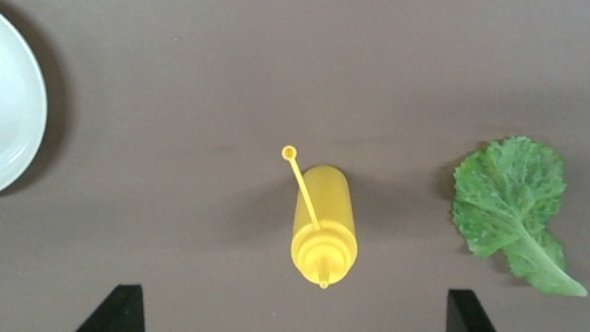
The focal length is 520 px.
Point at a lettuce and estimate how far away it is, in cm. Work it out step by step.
Location: (510, 186)
Edge pixels: (499, 142), (524, 279)
Size in pixels = sqrt((524 - 499)**2 + (279 - 142)**2) = 139 px
Actual size ~ 14.0 cm
Depth = focal length * actual size / size in pixels = 520 * 14.0 / 139 = 52.4 cm
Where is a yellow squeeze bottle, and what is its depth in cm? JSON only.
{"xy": [323, 233], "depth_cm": 36.3}
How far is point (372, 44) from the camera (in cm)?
47.9
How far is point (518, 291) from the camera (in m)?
0.536
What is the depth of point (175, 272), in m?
0.520
